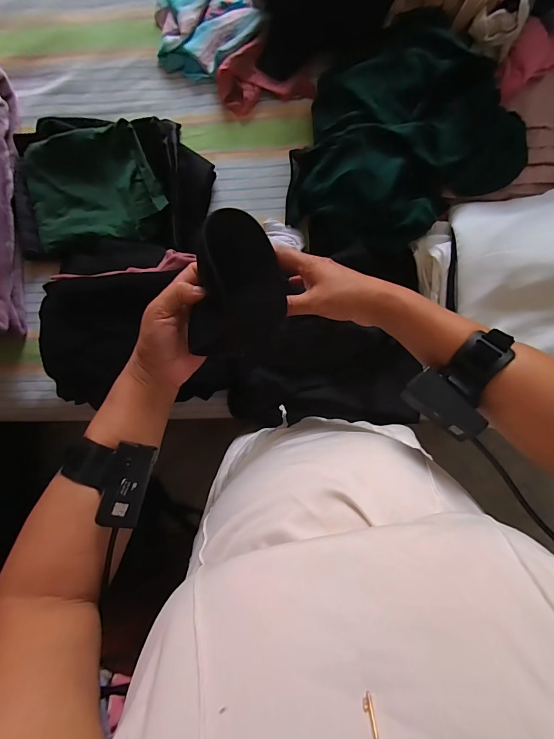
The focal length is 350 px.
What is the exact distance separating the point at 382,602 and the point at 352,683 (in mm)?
42

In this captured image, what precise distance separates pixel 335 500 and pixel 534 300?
1.648 feet

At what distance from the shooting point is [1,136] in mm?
664

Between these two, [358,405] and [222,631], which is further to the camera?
[358,405]

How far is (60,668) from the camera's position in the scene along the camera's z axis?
0.232m

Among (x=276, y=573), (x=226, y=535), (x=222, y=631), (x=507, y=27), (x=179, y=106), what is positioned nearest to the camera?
(x=222, y=631)

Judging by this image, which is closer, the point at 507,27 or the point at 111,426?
the point at 111,426

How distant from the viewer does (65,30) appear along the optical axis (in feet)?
2.268

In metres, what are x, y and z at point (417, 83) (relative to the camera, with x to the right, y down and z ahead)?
(0.218, -0.444, 0.549)

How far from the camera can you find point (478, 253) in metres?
0.580

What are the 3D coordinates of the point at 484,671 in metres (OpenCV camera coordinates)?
(0.099, 0.144, 0.169)

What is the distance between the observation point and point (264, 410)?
0.642 metres

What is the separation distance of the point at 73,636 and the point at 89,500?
98 millimetres

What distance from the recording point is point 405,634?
0.191 m

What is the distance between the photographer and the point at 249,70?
658 millimetres

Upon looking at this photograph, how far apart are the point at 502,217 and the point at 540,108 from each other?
18.6 centimetres

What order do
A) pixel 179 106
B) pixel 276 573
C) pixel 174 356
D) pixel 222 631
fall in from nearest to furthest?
pixel 222 631, pixel 276 573, pixel 174 356, pixel 179 106

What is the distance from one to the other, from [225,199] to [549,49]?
562 millimetres

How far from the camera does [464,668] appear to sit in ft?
0.566

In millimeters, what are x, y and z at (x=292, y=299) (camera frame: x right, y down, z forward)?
(16, -73, 365)

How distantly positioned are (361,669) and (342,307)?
28.0 cm

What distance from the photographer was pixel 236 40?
64.4 cm

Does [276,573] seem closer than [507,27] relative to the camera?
Yes
